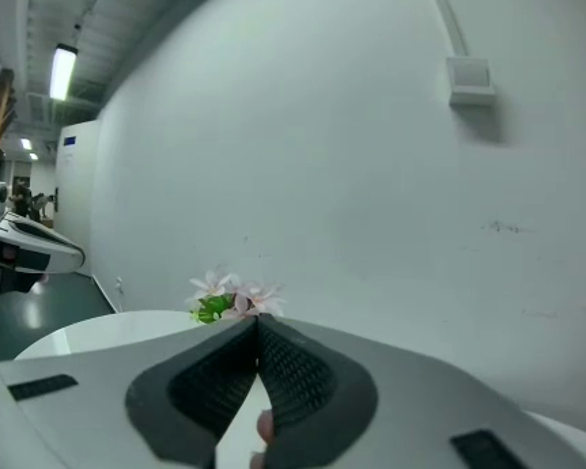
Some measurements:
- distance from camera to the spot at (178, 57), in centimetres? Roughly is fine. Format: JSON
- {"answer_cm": 72}
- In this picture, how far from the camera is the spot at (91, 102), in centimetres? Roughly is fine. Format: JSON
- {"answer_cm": 158}
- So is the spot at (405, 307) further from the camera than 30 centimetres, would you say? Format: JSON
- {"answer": true}
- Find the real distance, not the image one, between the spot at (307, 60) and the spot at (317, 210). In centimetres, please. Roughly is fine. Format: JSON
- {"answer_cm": 39}
